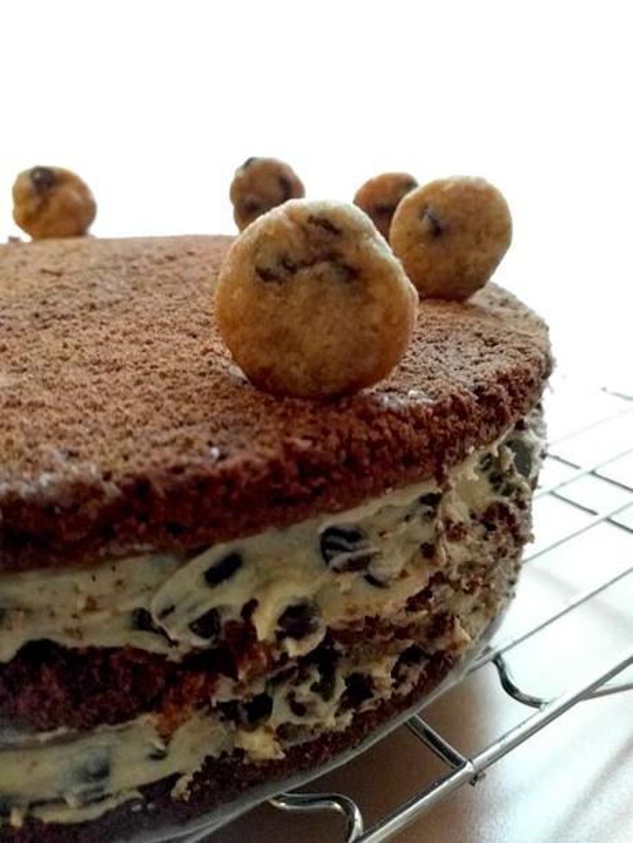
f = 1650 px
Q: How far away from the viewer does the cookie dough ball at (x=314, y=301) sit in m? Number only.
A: 0.256
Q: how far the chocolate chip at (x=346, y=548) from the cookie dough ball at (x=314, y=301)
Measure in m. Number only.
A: 0.039
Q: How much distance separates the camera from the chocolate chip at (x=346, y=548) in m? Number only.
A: 0.259
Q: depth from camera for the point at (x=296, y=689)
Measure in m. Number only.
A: 0.266
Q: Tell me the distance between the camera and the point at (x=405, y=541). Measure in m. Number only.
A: 0.268
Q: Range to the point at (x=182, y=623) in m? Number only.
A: 0.251
